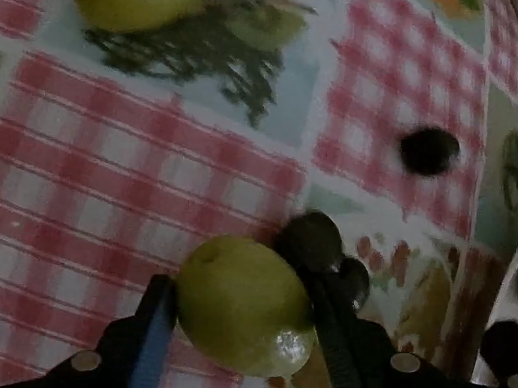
Query: With the gripper opened to 1 inch, will the green round fruit at (x=242, y=298) fit between the fingers? Write 1 for yes and 0 for no.
Result: 0
Query: What's the range from the camera to the green round fruit at (x=242, y=298)?
Result: 4 inches
